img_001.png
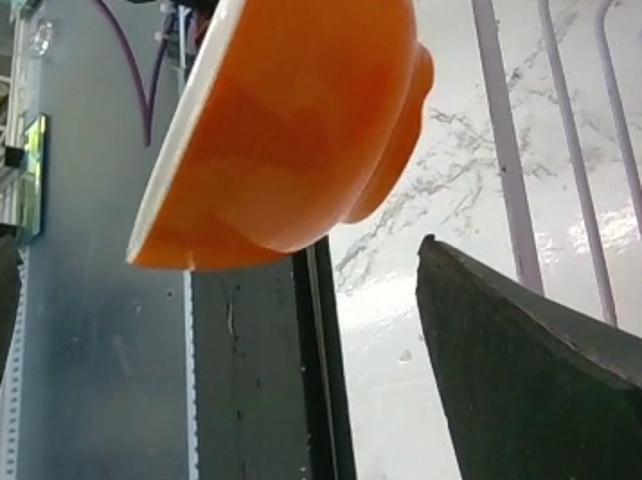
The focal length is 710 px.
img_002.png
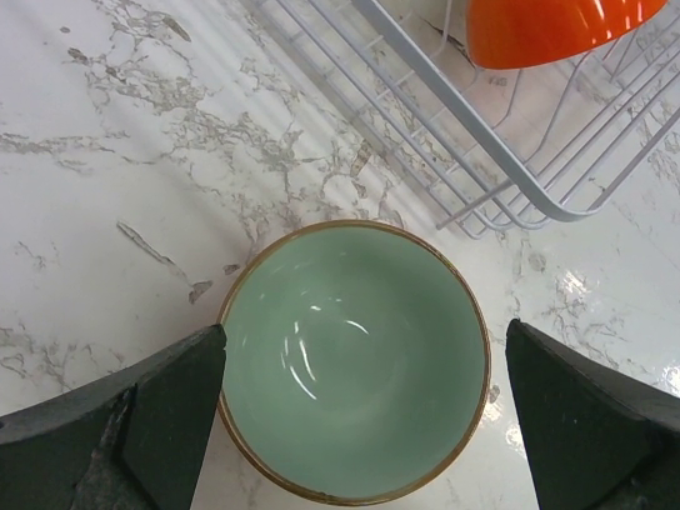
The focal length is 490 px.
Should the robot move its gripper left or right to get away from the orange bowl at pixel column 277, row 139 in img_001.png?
left
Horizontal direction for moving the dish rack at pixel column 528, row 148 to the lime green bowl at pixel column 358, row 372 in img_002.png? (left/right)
left
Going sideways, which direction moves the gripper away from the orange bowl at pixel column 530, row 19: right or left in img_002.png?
left
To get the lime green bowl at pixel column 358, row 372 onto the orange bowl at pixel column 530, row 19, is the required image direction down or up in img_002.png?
up
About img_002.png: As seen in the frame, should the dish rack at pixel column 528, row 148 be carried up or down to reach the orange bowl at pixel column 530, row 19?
up
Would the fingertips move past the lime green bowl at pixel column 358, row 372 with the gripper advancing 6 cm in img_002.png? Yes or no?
yes
